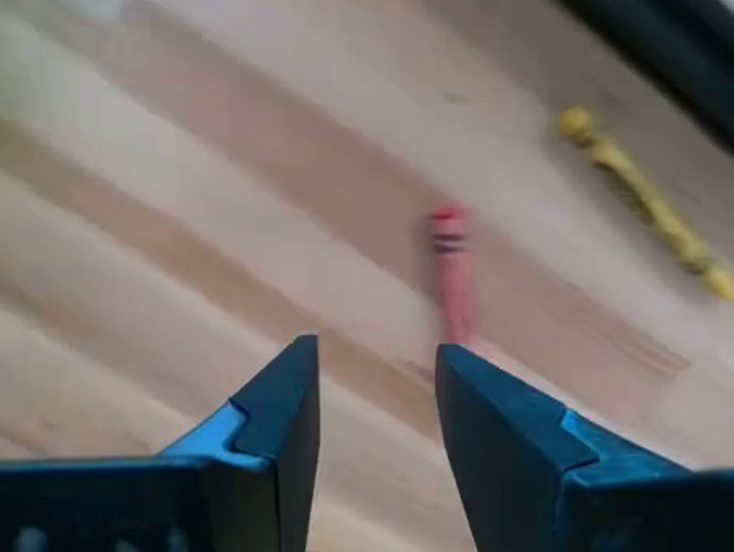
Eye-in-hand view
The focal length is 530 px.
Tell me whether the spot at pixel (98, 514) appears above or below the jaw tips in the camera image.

Below.

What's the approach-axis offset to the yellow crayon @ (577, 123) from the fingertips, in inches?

2.9 in.

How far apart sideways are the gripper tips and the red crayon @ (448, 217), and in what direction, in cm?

Right 2.5 cm.

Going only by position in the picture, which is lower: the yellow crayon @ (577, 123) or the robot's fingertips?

The robot's fingertips.

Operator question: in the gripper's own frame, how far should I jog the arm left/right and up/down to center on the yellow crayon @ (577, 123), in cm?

Right 6.4 cm; up 4.2 cm.

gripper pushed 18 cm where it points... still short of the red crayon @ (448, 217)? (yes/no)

No.

